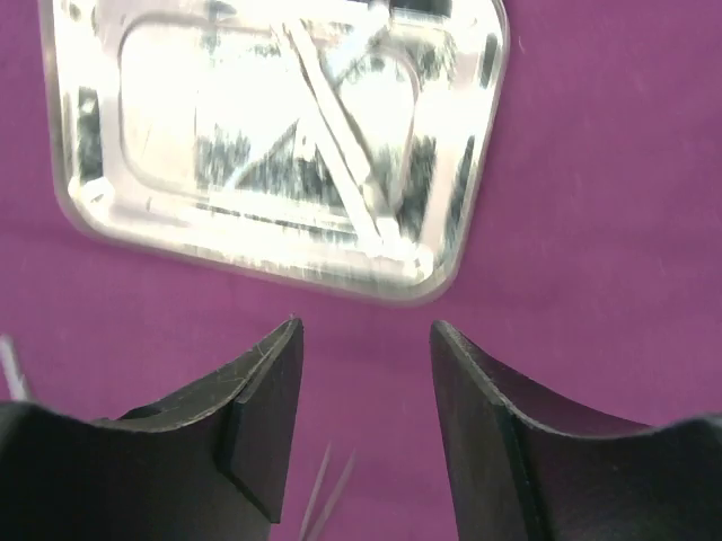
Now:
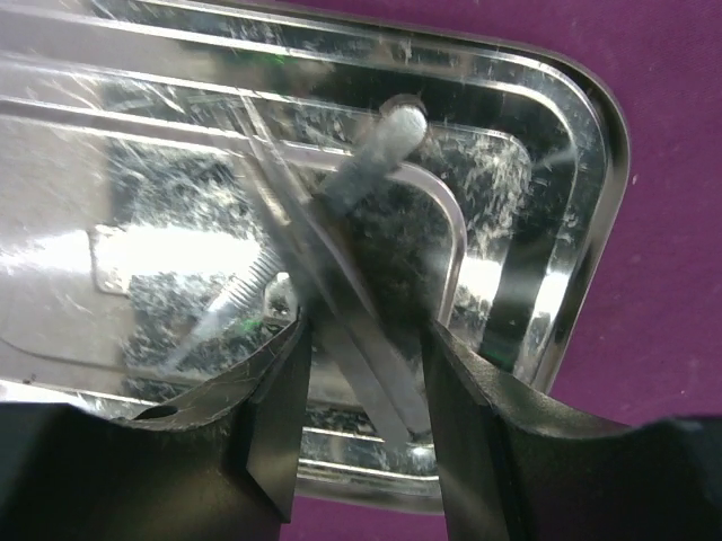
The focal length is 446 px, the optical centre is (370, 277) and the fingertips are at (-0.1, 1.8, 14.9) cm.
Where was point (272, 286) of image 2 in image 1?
[299, 129]
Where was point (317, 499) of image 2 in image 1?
[326, 295]
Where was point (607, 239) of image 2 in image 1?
[504, 85]
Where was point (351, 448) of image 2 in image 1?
[347, 256]
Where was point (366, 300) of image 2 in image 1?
[356, 138]
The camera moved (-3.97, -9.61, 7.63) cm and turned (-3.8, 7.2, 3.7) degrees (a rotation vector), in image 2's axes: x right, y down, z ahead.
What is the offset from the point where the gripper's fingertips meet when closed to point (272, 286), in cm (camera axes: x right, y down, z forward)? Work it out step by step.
Same point in image 1: (299, 129)
Lens distortion: small
Without the rotation = (299, 129) rotated by (3.8, -7.2, -3.7) degrees = (226, 97)
Shift in y = 97 - 286 = -189 px
Pixels from centre = 97 - 277 = -180 px
Depth = (focal length * move down - pixels from centre * move ahead) / shift = (446 * (-9.61) - (-180) * 7.63) / (-189) = (-4286.06 - (-1373.4)) / (-189) = -2912.66 / (-189) = 15.4 cm
Right of the camera = (x - centre x) * depth / focal length = (272 - 370) * 15.4 / 446 = -3.4 cm
Down from the camera = (y - centre y) * depth / focal length = (286 - 277) * 15.4 / 446 = 0.3 cm
From the fingertips = (right, down, depth) - fingertips = (-3.4, 0.3, 15.4) - (-0.1, 1.8, 14.9) = (-3.3, -1.5, 0.5) cm
Between the fingers? maybe
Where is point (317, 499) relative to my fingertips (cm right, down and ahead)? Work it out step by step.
Same point in image 1: (326, 295)
Lens distortion: small
Without the rotation = (326, 295) rotated by (3.8, -7.2, -3.7) degrees = (269, 270)
Shift in y = 270 - 499 = -229 px
Pixels from centre = 270 - 277 = -7 px
Depth = (focal length * move down - pixels from centre * move ahead) / shift = (446 * (-9.61) - (-7) * 7.63) / (-229) = (-4286.06 - (-53.41)) / (-229) = -4232.65 / (-229) = 18.5 cm
Right of the camera = (x - centre x) * depth / focal length = (317 - 370) * 18.5 / 446 = -2.2 cm
Down from the camera = (y - centre y) * depth / focal length = (499 - 277) * 18.5 / 446 = 9.2 cm
From the fingertips = (right, down, depth) - fingertips = (-2.2, 9.2, 18.5) - (-0.1, 1.8, 14.9) = (-2.1, 7.4, 3.6) cm
Between the fingers? no
